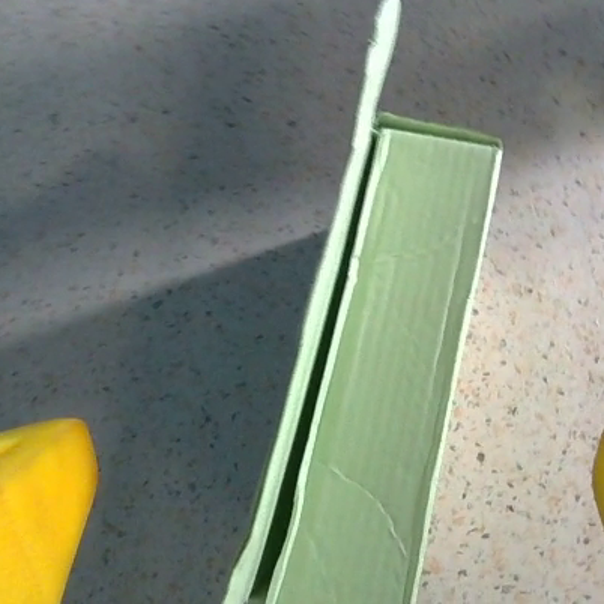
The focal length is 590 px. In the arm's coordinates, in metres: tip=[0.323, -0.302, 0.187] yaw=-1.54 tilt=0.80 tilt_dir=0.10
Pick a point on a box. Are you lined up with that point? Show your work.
Box: at (395, 379)
Where the gripper would land if it went straight down: (361, 450)
Gap right in the image ~ 0.010 m
Gap up in the image ~ 0.019 m
Image right, in the arm's axes = (cos(yaw), sin(yaw)) = (cos(-1.54), sin(-1.54)) = (0.031, -1.000)
Image up, in the arm's axes = (-sin(yaw), cos(yaw)) = (1.000, 0.031)
Move = gap right * image right + gap up * image up = 0.010 * (0.031, -1.000) + 0.019 * (1.000, 0.031) = (0.019, -0.009) m
Target = tip + move = (0.323, -0.302) + (0.019, -0.009) = (0.342, -0.311) m
Distance to move = sqrt(0.019**2 + (-0.009)**2) = 0.021 m
Lined up (within 0.02 m)? 0.021 >= 0.02, so no
